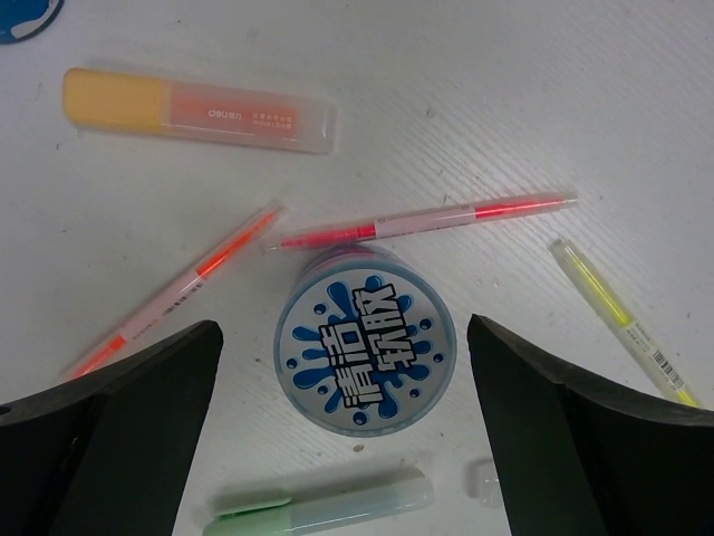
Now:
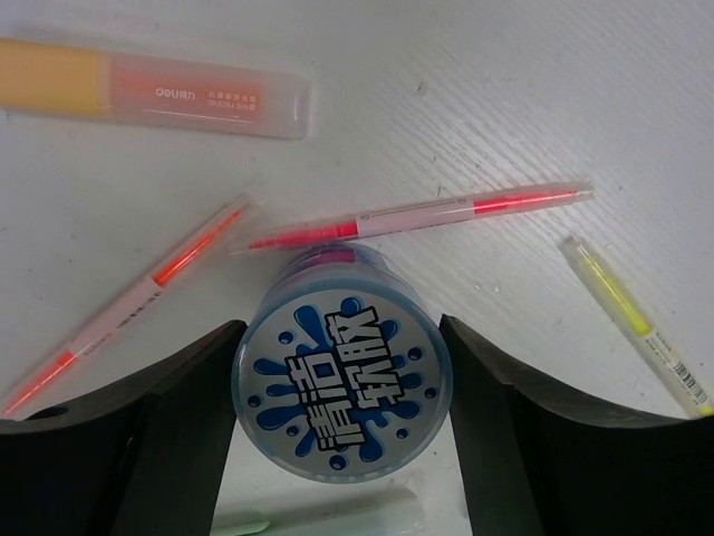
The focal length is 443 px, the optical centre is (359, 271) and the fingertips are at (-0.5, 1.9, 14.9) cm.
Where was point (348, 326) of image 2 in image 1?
[371, 300]
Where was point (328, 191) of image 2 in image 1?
[350, 198]
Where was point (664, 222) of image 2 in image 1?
[640, 227]
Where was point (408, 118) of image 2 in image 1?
[418, 137]
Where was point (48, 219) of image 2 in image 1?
[107, 221]
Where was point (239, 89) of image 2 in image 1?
[278, 111]
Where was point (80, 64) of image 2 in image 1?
[146, 90]
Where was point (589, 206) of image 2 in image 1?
[574, 212]
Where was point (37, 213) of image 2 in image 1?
[98, 216]
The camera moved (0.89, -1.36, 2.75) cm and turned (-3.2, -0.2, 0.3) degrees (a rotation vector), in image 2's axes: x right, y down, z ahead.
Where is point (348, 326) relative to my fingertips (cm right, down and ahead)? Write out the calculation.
In image 1: (371, 300)
Lens distortion: small
Corrected for the turn = (371, 300) rotated by (3.2, 0.2, -0.3) degrees = (373, 275)
Shift in y = 275 − 326 = -51 px
Pixels from centre = 275 − 271 = 4 px
Depth = (focal length × move down − pixels from centre × move ahead) / shift = (443 × (-1.36) − 4 × 2.75) / (-51) = (-602.48 − 11) / (-51) = -613.48 / (-51) = 12.0 cm
Right of the camera = (x − centre x) × depth / focal length = (348 − 359) × 12.0 / 443 = -0.3 cm
Down from the camera = (y − centre y) × depth / focal length = (326 − 271) × 12.0 / 443 = 1.5 cm
Offset = (right, down, depth) − fingertips = (-0.3, 1.5, 12.0) − (-0.5, 1.9, 14.9) = (0.2, -0.4, -2.9) cm
Is that point where the fingertips would close? no
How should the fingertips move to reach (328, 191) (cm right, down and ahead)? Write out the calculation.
In image 1: (350, 198)
Lens distortion: small
Corrected for the turn = (350, 198) rotated by (3.2, 0.2, -0.3) degrees = (351, 172)
Shift in x = 351 − 328 = 23 px
Pixels from centre = 351 − 359 = -8 px
Depth = (focal length × move right − pixels from centre × move ahead) / shift = (443 × 0.89 − (-8) × 2.75) / 23 = (394.27 − (-22)) / 23 = 416.27 / 23 = 18.1 cm
Right of the camera = (x − centre x) × depth / focal length = (328 − 359) × 18.1 / 443 = -1.3 cm
Down from the camera = (y − centre y) × depth / focal length = (191 − 271) × 18.1 / 443 = -3.3 cm
Offset = (right, down, depth) − fingertips = (-1.3, -3.3, 18.1) − (-0.5, 1.9, 14.9) = (-0.8, -5.2, 3.2) cm
Is that point where the fingertips would close? no
